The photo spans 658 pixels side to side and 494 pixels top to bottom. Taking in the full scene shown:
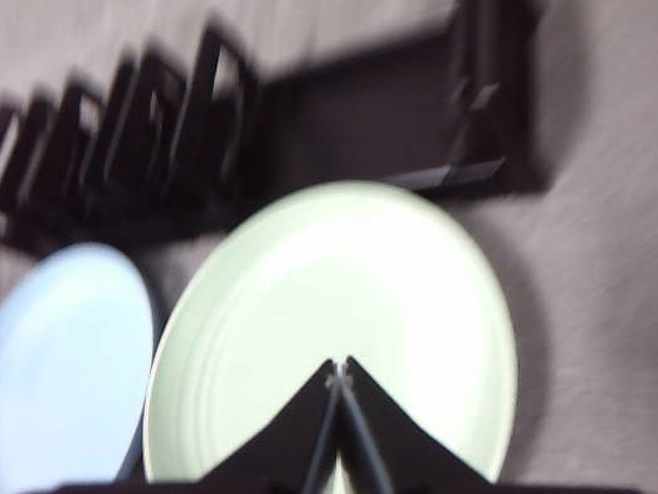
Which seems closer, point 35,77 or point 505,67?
point 505,67

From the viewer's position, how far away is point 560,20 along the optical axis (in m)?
0.299

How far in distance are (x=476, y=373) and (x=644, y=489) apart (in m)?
0.075

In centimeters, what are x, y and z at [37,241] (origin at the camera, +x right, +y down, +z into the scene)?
(-22.3, -0.4, 44.0)

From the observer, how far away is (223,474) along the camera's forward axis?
8.0 cm

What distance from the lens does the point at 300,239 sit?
321mm

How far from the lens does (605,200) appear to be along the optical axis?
248 millimetres

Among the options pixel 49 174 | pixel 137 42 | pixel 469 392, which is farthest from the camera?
pixel 137 42

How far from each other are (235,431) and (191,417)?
0.030 metres

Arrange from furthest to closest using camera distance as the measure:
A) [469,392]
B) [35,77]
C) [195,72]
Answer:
[35,77] > [195,72] > [469,392]

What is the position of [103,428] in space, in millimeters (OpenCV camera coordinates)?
(-142, 114, 359)

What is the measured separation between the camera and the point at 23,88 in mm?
637

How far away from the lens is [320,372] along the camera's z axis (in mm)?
120

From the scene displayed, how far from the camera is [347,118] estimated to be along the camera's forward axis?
0.347 meters

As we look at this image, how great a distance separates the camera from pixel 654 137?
24.8 centimetres

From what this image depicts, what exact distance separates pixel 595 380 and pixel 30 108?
15.72 inches

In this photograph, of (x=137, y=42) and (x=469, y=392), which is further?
(x=137, y=42)

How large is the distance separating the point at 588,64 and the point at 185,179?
0.216 metres

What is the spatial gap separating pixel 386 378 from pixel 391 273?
5.5 cm

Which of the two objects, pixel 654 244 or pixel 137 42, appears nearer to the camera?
pixel 654 244

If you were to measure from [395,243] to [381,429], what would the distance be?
0.663 ft

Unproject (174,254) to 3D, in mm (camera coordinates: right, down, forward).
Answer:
(-107, 5, 394)

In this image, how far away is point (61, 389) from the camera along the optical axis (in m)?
0.395
